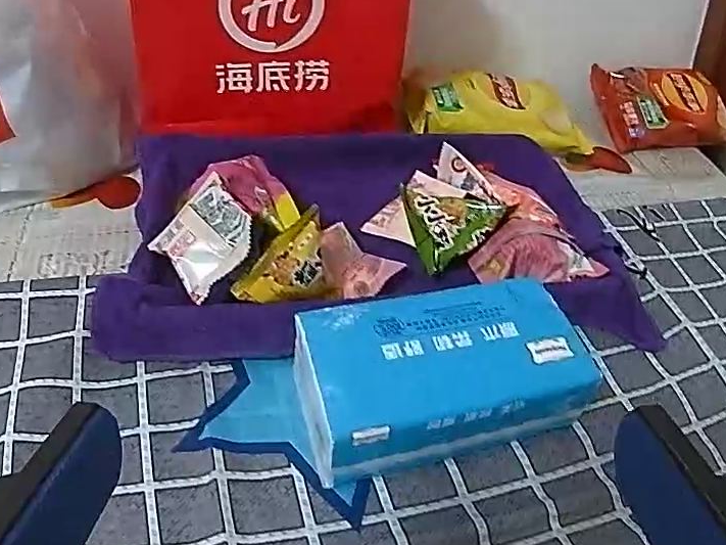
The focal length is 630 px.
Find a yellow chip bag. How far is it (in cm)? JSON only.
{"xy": [501, 107], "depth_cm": 60.4}
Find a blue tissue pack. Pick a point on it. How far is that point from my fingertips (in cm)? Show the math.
Where the fingertips would meet: pixel (366, 398), depth ≈ 13.1 cm
Blue tissue pack: pixel (442, 370), depth ≈ 31.9 cm
Ahead = object depth - fingertip depth = 31.9 - 13.1 = 18.8 cm
Right of the fingertips ≈ 3.9 cm
Down from the fingertips ≈ 3.6 cm
Total distance = √(ahead² + right² + down²) = √(18.8² + 3.9² + 3.6²) = 19.5 cm
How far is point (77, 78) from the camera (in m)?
0.46
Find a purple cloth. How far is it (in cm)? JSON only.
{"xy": [166, 332], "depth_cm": 36.3}
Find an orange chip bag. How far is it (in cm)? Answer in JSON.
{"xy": [671, 107], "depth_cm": 65.7}
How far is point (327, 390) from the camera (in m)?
0.31
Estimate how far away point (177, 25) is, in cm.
46.6
